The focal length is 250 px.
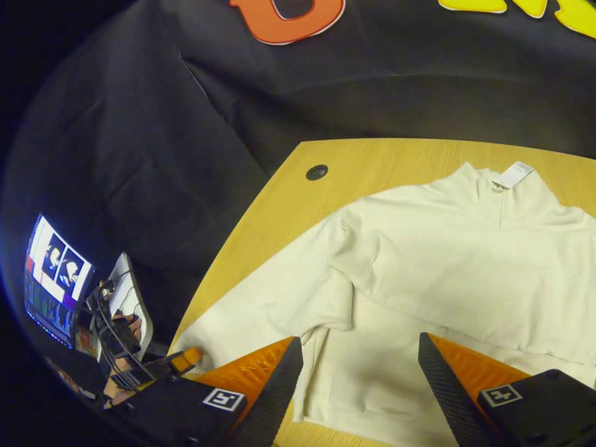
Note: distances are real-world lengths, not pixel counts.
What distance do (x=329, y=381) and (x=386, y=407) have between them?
3.30 inches

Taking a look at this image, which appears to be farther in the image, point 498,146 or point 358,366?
point 498,146

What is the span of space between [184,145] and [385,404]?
873mm

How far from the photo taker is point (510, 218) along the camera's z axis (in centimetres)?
26.3

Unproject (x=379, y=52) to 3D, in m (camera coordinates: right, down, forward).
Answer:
(0.133, -0.399, 0.361)

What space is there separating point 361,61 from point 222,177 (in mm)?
617

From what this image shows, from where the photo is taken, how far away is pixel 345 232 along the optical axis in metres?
0.38

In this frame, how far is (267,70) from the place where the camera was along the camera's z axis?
531mm

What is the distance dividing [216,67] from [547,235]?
36.36 inches

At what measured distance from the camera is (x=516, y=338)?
16.1cm

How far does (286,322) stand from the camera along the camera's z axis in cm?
33.3

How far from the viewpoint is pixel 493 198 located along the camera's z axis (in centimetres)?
30.1

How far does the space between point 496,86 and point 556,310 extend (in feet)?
1.51

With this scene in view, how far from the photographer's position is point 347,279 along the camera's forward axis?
1.081 ft

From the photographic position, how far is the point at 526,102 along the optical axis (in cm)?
25.6

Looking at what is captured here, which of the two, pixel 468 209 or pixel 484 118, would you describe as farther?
pixel 484 118

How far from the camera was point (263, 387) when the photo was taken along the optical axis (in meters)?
0.08

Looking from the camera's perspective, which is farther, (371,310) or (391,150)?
(391,150)

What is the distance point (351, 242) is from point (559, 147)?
0.54 metres

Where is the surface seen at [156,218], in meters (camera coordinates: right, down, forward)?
(-0.542, -0.022, 0.804)

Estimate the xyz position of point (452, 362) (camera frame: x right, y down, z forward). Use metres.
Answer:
(0.070, 0.079, 0.083)
